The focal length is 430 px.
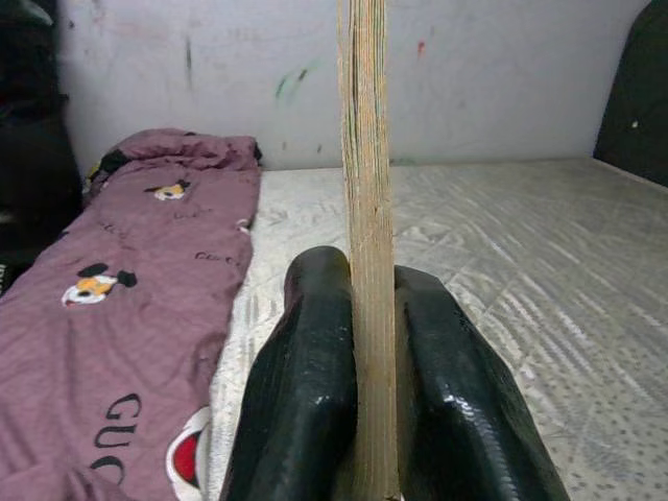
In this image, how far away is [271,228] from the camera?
104.0 centimetres

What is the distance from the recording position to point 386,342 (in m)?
0.075

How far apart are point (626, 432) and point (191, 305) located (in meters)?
0.648

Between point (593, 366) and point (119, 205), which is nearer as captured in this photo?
point (593, 366)

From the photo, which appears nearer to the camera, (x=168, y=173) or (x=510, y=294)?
(x=510, y=294)

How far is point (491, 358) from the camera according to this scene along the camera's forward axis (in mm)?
64

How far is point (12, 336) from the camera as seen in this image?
0.650 meters

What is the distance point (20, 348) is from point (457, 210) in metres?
0.982

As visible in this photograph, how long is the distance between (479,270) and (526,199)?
47.7 cm

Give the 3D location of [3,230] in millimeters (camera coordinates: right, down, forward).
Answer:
(-844, -46, 1067)

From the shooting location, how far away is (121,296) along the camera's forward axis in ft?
2.449

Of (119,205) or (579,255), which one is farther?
(119,205)

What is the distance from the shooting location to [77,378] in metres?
0.570

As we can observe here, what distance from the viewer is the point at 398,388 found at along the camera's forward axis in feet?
0.236

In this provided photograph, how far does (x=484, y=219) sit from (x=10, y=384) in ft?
3.304

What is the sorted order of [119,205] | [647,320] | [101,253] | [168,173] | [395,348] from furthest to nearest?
[168,173]
[119,205]
[101,253]
[647,320]
[395,348]

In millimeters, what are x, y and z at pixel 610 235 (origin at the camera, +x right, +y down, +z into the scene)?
(661, -32, 1012)

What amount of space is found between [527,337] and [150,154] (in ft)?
3.812

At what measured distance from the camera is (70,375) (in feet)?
1.877

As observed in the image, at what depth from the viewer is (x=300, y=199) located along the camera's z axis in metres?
1.202

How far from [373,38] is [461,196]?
3.959 feet

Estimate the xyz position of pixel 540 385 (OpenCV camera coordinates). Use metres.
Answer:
(0.286, 0.193, 0.589)

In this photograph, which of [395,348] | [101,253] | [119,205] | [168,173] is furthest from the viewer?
[168,173]
